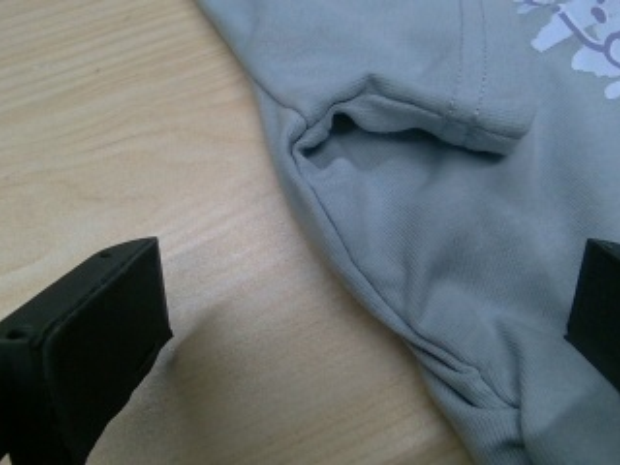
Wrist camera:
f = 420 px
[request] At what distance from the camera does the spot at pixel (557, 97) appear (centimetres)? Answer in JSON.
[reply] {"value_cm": 10.5}
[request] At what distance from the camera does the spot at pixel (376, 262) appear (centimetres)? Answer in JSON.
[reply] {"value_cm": 8.8}
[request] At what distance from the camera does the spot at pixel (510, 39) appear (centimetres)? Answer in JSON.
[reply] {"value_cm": 11.2}
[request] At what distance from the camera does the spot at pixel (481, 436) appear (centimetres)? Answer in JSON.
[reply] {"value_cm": 7.3}
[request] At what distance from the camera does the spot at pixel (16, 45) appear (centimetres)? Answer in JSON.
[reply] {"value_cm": 15.7}
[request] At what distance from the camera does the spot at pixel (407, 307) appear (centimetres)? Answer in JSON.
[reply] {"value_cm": 8.4}
